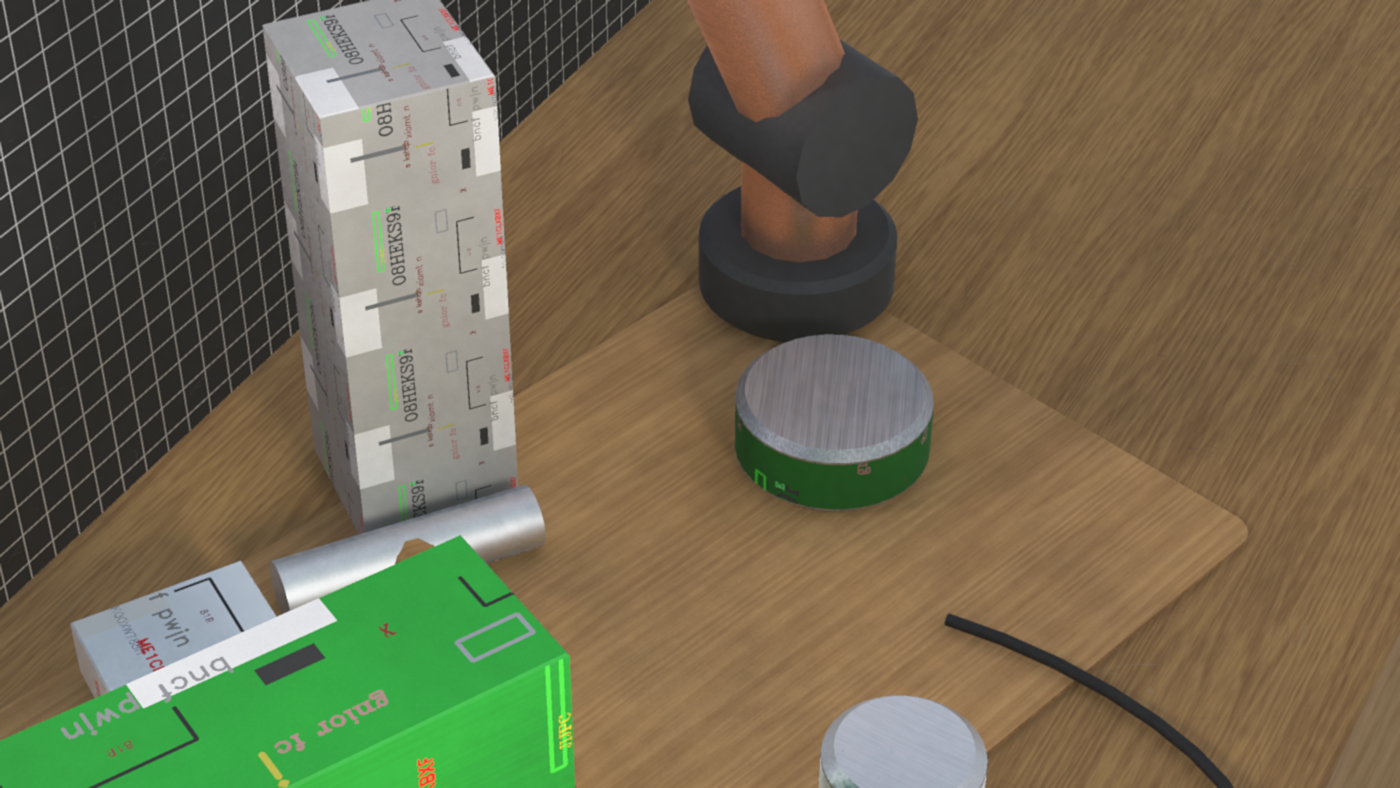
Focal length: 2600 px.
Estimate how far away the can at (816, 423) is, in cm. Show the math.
Physical span ≈ 8.3 cm
Endpoints: (735, 423), (931, 423)
Span in pixels = 931 - 735 = 196 px
Distance from the camera = focal length * physical span / span in pixels = 2600 * 8.3 / 196 = 110.1 cm
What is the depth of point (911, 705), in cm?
83.9
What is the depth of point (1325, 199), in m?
1.28
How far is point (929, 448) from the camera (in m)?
1.12
